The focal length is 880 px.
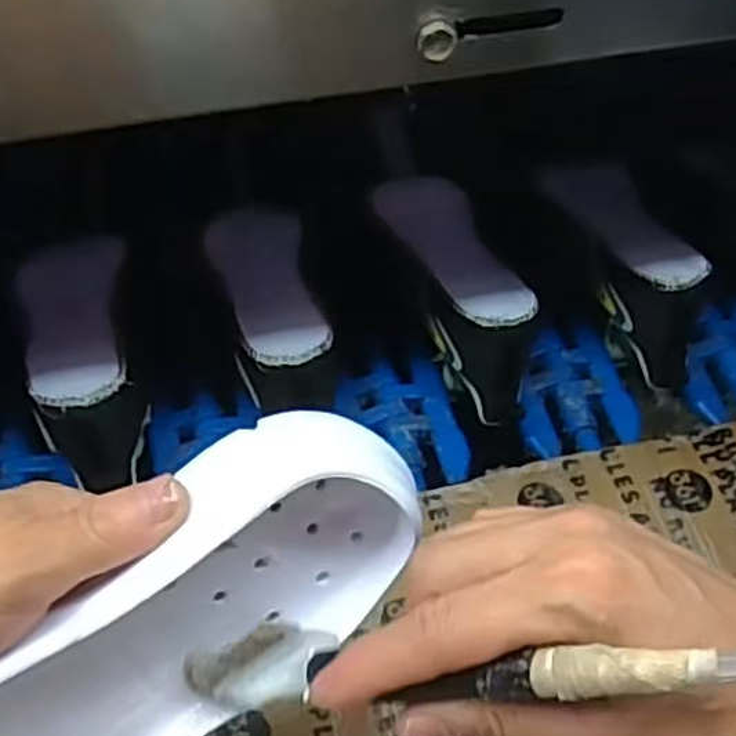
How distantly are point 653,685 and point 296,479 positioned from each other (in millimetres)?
146

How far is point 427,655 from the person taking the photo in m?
0.245

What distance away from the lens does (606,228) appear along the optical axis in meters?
0.687

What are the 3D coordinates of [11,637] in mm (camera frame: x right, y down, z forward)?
(-114, 86, 283)

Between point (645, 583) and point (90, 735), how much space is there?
210mm

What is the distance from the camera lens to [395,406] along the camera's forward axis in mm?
683

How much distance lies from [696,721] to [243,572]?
0.169m

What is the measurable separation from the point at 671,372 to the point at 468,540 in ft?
1.505

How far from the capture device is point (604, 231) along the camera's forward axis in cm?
68.5

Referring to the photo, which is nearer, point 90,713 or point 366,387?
point 90,713

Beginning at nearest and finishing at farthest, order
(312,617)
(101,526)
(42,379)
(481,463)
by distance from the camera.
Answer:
(101,526), (312,617), (42,379), (481,463)

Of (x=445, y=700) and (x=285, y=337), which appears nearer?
(x=445, y=700)

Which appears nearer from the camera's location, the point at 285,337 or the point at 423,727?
the point at 423,727

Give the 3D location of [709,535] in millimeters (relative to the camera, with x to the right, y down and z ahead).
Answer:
(233, 114, 581)

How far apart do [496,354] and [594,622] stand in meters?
0.406

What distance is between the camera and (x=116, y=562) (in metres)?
0.293

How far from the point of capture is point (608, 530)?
0.839 feet

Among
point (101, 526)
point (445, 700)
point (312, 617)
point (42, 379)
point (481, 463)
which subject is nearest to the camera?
point (445, 700)

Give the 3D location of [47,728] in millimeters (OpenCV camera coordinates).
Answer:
(-114, 128, 312)

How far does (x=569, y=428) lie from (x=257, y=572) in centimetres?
40.0

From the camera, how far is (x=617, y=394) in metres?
0.694

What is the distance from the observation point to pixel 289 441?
32.7 centimetres

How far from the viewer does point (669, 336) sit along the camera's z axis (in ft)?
2.161
